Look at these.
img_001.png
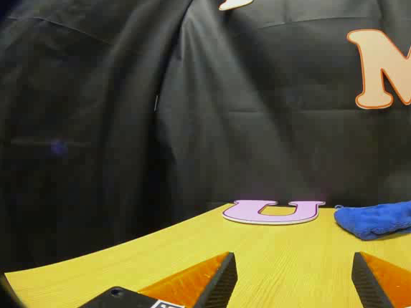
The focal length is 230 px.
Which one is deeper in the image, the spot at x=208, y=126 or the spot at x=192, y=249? spot at x=208, y=126
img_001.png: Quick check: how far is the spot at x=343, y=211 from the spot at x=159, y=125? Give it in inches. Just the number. 31.6
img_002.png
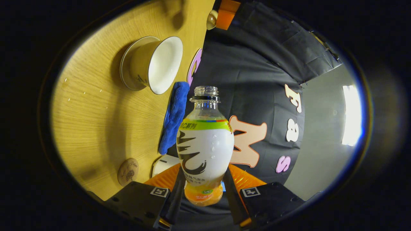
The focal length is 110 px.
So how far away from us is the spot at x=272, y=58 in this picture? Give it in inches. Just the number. 29.8
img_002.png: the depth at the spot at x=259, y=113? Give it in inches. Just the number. 31.5
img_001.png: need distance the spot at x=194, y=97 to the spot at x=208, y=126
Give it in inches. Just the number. 6.3
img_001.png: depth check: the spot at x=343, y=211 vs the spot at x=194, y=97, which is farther spot at x=194, y=97
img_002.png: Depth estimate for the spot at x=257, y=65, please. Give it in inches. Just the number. 33.2
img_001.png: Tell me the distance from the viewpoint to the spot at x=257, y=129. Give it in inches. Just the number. 33.9
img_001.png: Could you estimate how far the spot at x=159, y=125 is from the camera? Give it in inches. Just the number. 39.0
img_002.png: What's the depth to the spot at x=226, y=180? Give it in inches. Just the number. 3.6
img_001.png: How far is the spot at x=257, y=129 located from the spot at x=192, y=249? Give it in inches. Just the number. 23.1
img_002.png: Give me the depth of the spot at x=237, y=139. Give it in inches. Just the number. 28.8
